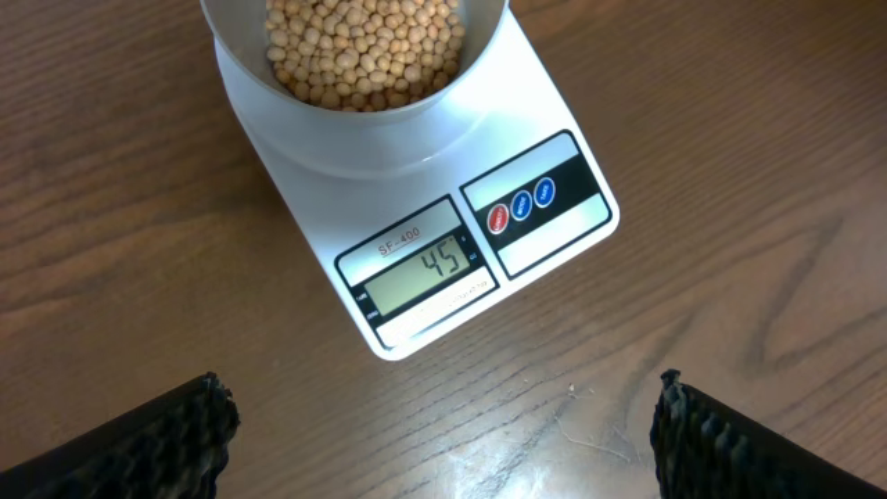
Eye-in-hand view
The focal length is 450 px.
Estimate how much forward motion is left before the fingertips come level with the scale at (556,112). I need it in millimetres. 175 millimetres.
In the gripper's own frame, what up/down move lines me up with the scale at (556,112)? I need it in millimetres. Up: 33 millimetres.
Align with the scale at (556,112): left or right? Right.
